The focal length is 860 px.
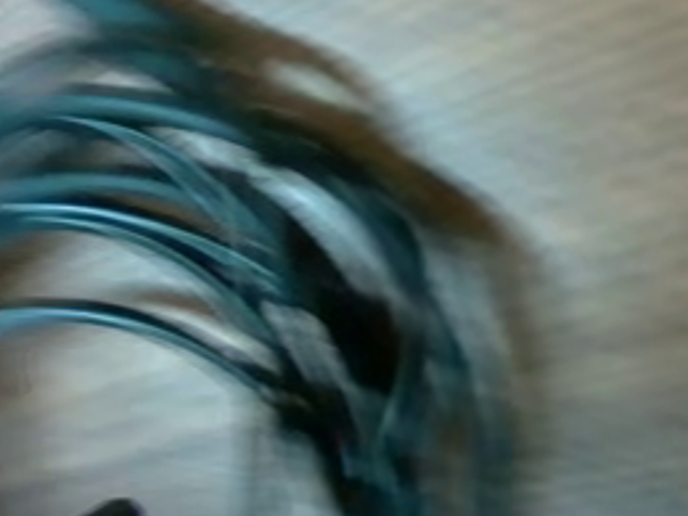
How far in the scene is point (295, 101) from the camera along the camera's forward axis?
0.13 meters

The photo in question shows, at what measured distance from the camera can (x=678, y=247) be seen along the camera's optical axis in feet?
0.32

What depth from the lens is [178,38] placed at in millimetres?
137

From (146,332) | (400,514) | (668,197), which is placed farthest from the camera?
(146,332)

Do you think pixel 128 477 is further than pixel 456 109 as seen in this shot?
Yes

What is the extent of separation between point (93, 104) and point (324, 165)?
0.04 metres

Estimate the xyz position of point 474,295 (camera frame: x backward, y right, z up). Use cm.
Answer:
(-11.4, 1.8, -0.5)

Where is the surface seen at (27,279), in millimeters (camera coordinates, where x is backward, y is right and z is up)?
(-159, -53, -3)

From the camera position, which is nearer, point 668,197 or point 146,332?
point 668,197

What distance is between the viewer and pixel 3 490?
171 millimetres

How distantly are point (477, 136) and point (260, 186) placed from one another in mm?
33

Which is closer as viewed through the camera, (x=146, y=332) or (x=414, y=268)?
(x=414, y=268)

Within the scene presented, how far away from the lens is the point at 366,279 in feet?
0.40

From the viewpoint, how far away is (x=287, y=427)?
130mm

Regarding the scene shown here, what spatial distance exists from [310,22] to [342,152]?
19 mm

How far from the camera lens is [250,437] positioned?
0.14 meters

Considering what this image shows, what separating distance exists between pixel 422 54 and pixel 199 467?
7.5 cm

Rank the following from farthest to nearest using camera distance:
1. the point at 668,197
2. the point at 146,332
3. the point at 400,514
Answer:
the point at 146,332 > the point at 400,514 > the point at 668,197

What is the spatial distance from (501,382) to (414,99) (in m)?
0.04

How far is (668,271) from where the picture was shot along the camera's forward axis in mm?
100

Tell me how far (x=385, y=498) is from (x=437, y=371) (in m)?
0.02

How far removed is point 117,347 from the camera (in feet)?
0.50

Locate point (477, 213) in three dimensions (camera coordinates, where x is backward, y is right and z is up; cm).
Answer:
(-11.3, 1.8, 0.6)
